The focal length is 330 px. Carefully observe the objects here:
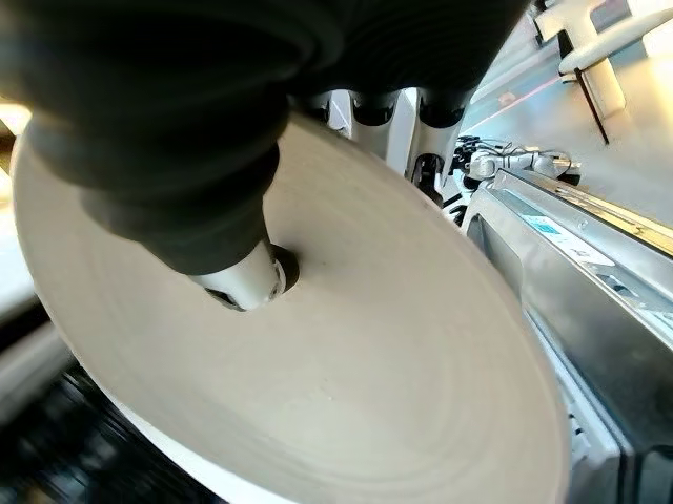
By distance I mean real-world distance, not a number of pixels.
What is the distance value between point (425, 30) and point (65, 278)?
0.480ft

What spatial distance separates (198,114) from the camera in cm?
4.8

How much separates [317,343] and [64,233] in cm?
10.7

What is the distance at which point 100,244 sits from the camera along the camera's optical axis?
0.130m

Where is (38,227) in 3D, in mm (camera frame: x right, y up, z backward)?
(-100, 14, -118)

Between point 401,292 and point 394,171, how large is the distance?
4.2 cm

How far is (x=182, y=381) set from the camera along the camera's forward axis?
169mm

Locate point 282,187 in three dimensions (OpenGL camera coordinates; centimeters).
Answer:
(-1.1, 2.3, -9.3)

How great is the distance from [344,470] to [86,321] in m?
0.138

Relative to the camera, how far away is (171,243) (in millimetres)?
61

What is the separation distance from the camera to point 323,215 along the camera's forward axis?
98mm

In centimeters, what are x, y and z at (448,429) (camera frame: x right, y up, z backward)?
(4.5, -5.7, -11.6)

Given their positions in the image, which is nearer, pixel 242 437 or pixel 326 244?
pixel 326 244

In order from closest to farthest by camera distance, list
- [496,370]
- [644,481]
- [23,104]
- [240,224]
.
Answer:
[23,104] < [240,224] < [496,370] < [644,481]

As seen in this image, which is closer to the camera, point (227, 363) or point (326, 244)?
point (326, 244)

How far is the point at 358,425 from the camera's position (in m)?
0.154

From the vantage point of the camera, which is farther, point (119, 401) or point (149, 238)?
point (119, 401)

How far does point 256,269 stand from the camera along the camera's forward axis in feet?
0.280

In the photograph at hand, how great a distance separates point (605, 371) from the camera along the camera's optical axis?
154 mm

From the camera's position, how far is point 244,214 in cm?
6.4

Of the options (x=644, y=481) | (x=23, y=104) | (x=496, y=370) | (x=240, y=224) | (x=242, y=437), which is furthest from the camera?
(x=242, y=437)

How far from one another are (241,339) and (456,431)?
0.324 feet

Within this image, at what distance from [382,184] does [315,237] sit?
40 millimetres
